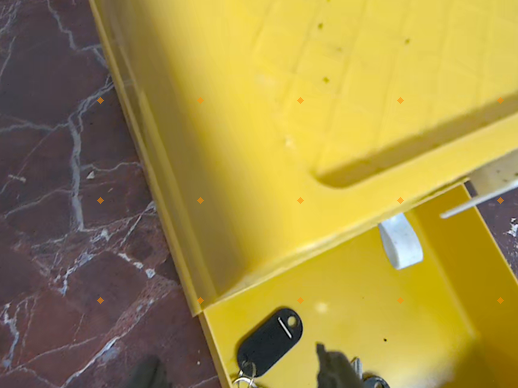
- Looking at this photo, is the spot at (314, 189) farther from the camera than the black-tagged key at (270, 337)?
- No.
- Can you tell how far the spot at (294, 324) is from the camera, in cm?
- Around 28.5 centimeters.
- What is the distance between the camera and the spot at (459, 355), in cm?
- Around 30.5 centimeters.
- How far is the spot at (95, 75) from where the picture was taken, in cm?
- Around 31.0 centimeters.
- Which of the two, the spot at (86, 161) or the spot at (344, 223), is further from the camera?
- The spot at (86, 161).
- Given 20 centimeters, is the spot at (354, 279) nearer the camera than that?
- No.
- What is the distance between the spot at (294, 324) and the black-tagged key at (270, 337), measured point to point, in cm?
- Around 1.9 centimeters.
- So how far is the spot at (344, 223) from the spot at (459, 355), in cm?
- Around 28.4 centimeters.
